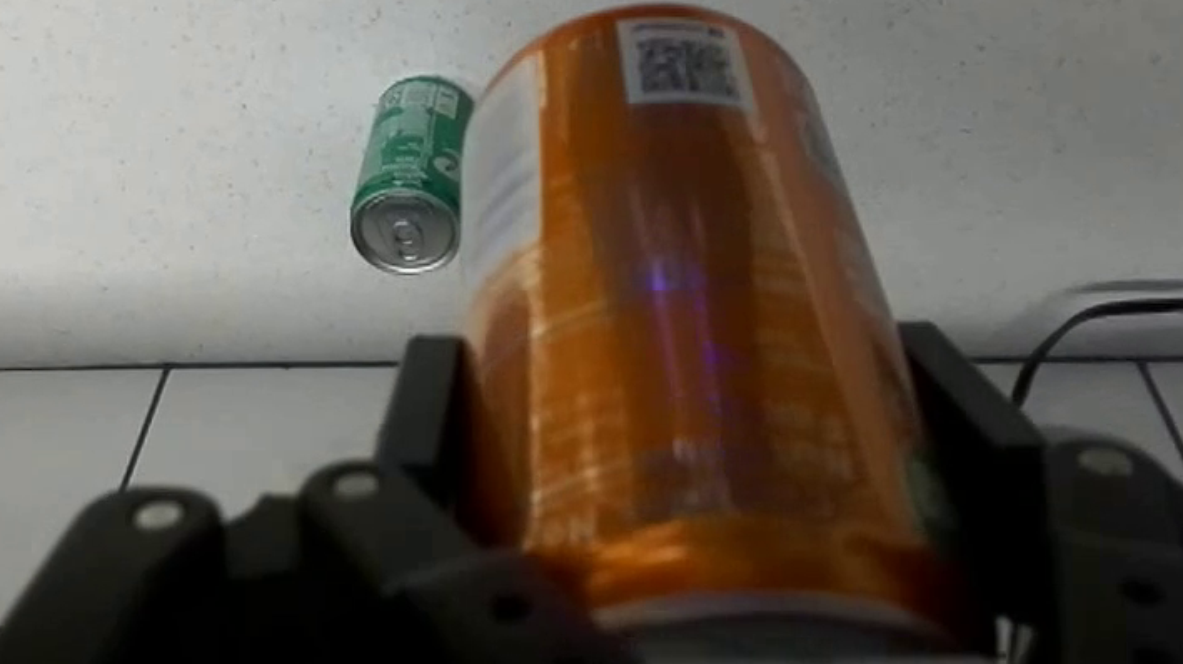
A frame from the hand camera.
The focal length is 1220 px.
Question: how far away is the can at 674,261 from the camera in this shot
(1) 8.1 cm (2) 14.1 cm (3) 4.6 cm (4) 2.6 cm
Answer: 2

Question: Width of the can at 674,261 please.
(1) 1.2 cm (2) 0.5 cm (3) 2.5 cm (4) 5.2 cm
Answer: 4

